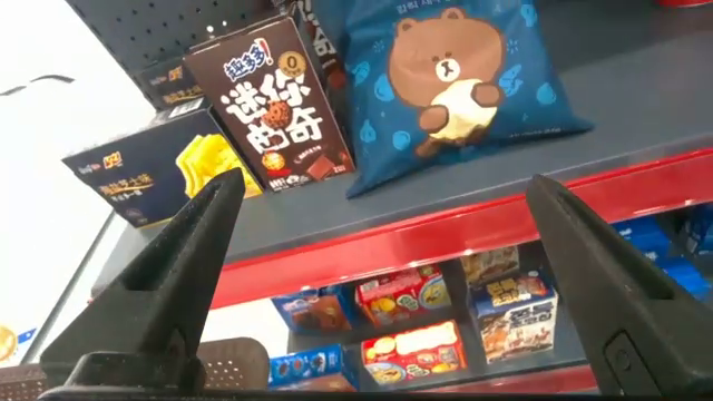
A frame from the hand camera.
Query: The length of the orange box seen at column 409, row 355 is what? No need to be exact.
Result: Approx. 15cm.
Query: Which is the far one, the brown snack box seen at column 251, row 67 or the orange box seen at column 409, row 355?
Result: The orange box.
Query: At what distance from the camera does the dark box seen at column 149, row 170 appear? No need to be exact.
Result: Approx. 35cm.
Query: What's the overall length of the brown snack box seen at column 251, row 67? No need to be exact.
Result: Approx. 14cm.
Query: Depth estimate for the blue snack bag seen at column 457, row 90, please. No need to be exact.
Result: Approx. 26cm.
